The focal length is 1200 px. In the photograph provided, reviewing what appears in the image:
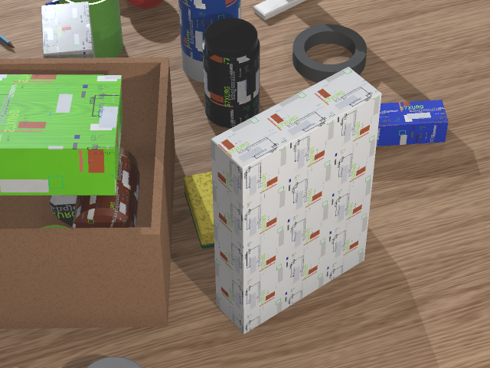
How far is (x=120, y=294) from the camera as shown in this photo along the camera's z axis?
1406mm

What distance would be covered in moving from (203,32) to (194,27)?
0.01 meters

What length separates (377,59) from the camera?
70.55 inches

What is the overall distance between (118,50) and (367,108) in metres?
0.59

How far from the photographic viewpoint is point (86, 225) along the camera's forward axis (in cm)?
138.4

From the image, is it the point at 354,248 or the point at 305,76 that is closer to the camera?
the point at 354,248

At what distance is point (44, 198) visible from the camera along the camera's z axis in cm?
159.6

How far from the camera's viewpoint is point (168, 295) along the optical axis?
146.5cm

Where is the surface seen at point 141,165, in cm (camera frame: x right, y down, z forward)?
(-14.1, -2.4, 163.7)

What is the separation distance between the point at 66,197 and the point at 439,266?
1.564 feet

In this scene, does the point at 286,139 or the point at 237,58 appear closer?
the point at 286,139

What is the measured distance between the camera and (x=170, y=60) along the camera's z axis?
1.79 meters

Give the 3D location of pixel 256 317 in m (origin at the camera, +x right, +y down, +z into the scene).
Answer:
(0.013, 0.160, 1.439)

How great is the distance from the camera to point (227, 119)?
1671mm

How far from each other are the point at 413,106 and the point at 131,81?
0.40m

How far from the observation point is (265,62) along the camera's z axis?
5.867 feet
